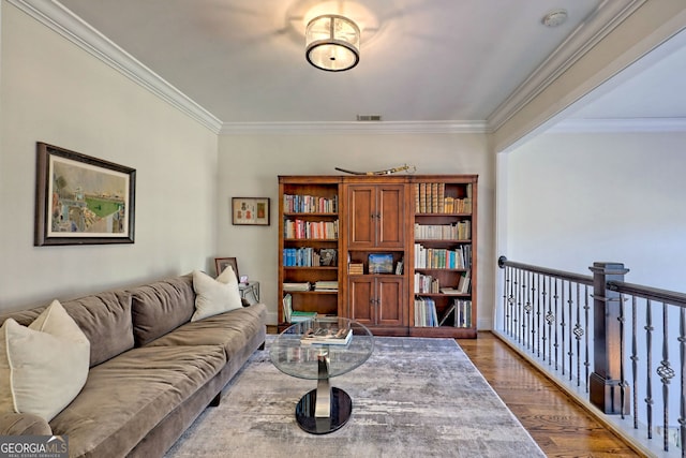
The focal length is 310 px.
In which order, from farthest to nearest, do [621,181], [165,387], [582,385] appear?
[621,181]
[582,385]
[165,387]

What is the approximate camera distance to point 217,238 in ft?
13.6

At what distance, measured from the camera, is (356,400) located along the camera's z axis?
2.20 meters

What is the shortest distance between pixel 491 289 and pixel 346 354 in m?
2.64

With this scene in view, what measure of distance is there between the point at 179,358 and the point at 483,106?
12.1 feet

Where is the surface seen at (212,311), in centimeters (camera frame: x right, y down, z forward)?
(-117, 74, 279)

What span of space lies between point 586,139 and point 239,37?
4035 mm

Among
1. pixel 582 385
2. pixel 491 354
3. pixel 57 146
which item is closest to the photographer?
pixel 57 146

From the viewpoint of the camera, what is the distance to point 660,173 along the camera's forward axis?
3686 millimetres

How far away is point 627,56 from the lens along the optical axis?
6.05 feet

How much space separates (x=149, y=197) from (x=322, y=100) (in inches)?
77.2

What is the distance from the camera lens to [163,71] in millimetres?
2744

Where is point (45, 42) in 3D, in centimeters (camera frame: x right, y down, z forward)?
(-189, -118, 197)

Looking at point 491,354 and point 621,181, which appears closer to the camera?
point 491,354

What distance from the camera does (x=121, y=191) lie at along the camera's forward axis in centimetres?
256

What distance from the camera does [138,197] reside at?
278cm

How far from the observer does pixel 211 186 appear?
404cm

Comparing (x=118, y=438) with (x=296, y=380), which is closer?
(x=118, y=438)

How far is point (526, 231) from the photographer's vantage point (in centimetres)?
382

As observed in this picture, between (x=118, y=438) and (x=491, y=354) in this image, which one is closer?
(x=118, y=438)

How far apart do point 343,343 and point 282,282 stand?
1724 millimetres

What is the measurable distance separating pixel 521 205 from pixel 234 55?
354cm

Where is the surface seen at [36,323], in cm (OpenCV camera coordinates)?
(-153, 47, 154)
